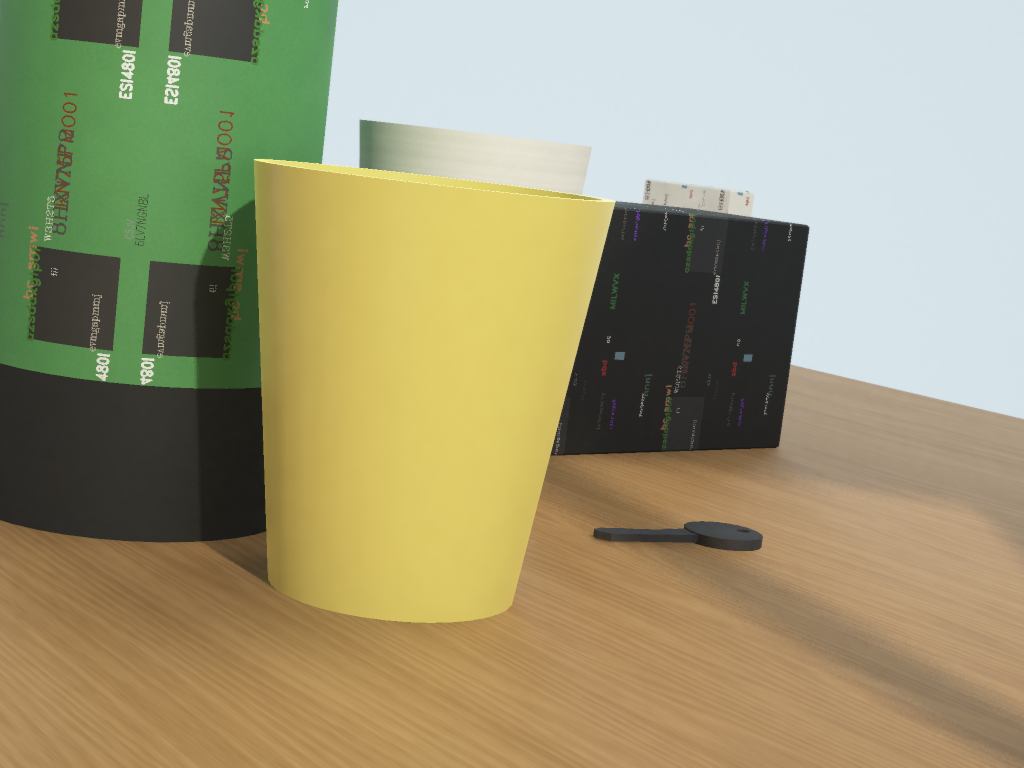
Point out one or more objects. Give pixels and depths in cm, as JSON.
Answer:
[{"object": "cup", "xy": [412, 380], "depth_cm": 37.5}]

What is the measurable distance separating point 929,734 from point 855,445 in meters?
0.394

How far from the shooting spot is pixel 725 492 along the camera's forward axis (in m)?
0.596

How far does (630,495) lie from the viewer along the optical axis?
570mm

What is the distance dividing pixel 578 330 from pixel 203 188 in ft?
0.334

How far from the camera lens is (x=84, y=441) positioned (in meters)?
0.429

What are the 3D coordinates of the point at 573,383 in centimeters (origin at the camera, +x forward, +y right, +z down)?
(62.7, 2.2, 0.0)

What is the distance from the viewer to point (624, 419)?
647mm

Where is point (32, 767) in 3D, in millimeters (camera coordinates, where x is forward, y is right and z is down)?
(281, -79, 63)

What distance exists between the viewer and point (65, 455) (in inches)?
16.94

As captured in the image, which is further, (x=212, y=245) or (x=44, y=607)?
(x=212, y=245)

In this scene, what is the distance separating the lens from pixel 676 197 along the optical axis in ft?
12.647

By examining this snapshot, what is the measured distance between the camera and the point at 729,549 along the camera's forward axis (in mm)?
504

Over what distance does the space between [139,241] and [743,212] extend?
340.0cm

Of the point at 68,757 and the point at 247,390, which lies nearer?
the point at 68,757

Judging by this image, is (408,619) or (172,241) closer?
(408,619)

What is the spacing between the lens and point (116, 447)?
43.0 cm

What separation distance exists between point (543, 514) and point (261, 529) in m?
0.101
